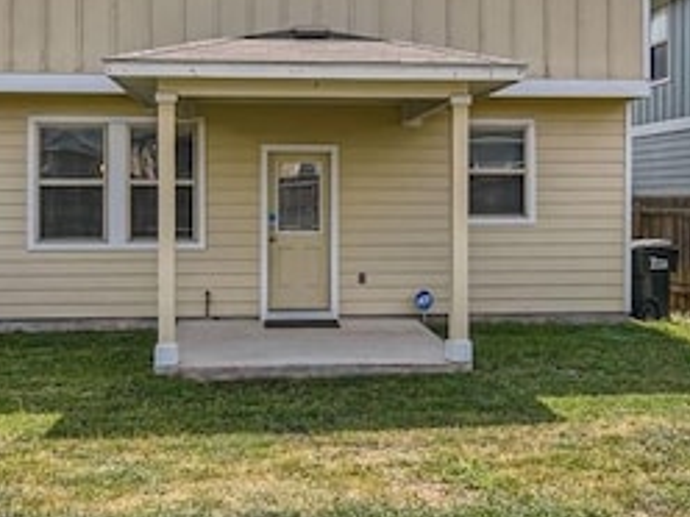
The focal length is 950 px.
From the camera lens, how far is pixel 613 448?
6.01 m

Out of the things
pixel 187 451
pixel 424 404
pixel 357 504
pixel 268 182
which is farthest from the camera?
pixel 268 182

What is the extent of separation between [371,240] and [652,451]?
528 centimetres

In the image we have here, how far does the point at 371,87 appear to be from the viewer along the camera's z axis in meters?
8.18

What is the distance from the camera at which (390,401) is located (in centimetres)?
728

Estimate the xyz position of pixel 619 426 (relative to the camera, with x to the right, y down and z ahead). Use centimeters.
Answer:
(184, 112, 658)

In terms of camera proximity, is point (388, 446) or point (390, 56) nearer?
point (388, 446)

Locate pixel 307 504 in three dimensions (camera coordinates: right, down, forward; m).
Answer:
(-0.20, 1.22, 4.86)

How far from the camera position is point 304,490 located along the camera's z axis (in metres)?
5.10

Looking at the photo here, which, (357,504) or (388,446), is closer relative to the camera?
(357,504)

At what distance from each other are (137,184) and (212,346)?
247 centimetres

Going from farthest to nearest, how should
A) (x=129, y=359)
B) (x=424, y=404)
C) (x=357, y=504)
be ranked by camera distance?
(x=129, y=359)
(x=424, y=404)
(x=357, y=504)

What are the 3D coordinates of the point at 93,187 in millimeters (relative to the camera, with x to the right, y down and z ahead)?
(-2800, -797, 10430)

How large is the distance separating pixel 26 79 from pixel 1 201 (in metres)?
1.38

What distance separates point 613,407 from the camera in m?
7.16

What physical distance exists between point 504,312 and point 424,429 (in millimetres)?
4869

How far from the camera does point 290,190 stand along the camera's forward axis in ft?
35.0

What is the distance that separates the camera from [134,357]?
894cm

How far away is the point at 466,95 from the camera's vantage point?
8219 millimetres

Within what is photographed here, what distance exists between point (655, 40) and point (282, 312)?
36.7 ft

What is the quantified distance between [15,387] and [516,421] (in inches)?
156

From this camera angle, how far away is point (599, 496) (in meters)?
5.06

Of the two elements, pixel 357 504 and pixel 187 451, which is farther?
pixel 187 451
